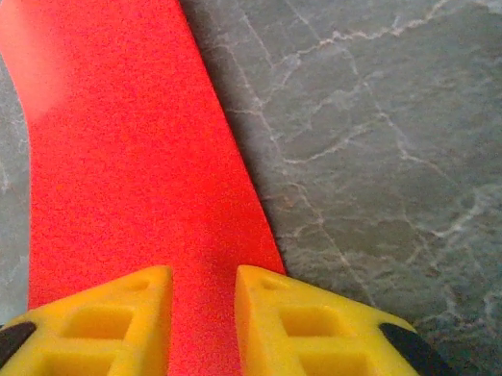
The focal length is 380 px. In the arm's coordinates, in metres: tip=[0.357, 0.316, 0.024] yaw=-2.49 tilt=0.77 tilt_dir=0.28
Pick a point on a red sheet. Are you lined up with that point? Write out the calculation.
Red sheet: pixel (140, 184)
Where the gripper would land if lowered straight down: (217, 276)
Offset right in the image: about -0.029 m
Offset up in the image: about 0.018 m
Image right, in the arm's axes = (cos(yaw), sin(yaw)) = (cos(-2.49), sin(-2.49)) = (-0.795, -0.606)
Image up, in the arm's axes = (-sin(yaw), cos(yaw)) = (0.606, -0.795)
Move = offset right * image right + offset up * image up = -0.029 * (-0.795, -0.606) + 0.018 * (0.606, -0.795) = (0.034, 0.003) m
Goal = tip + move = (0.357, 0.316) + (0.034, 0.003) = (0.391, 0.319) m
Length of the move = sqrt(0.034^2 + 0.003^2) = 0.034 m
Lined up (within 0.02 m)? 0.034 >= 0.02, so no
